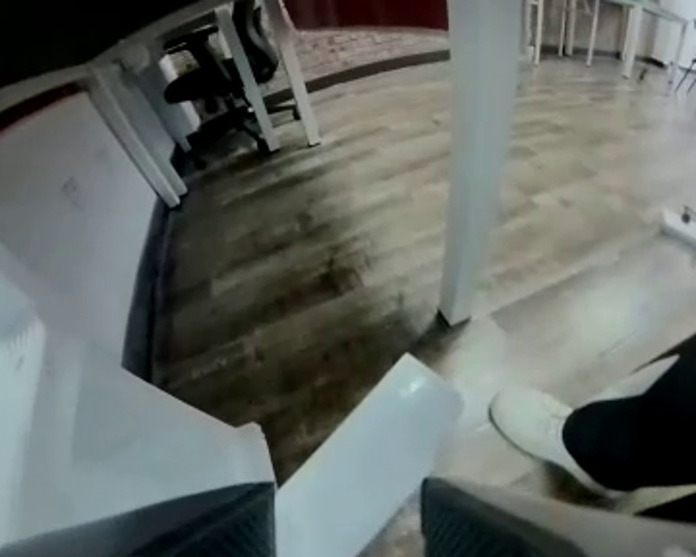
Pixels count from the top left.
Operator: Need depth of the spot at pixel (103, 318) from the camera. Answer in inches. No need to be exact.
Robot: 23 in, roughly.
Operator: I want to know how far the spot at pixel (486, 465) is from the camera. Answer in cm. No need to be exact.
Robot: Close to 40 cm.
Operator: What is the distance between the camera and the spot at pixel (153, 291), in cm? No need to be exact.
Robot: It's roughly 86 cm from the lens.
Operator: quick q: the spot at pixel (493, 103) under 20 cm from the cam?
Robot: no
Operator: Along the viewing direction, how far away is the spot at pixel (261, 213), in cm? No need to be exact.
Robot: About 104 cm from the camera.
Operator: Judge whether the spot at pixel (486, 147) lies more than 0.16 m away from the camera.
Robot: yes
